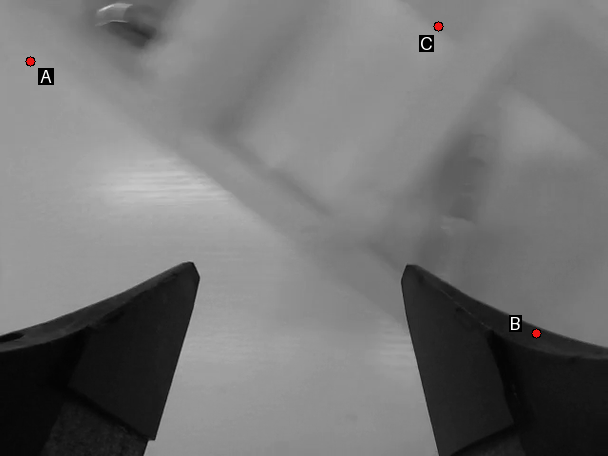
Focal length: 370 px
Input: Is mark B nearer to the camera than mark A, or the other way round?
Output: Mark B, by the look of it.
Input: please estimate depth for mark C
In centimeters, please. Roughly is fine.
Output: 24 cm.
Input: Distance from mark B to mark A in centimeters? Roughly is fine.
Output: Looks like 33 cm.
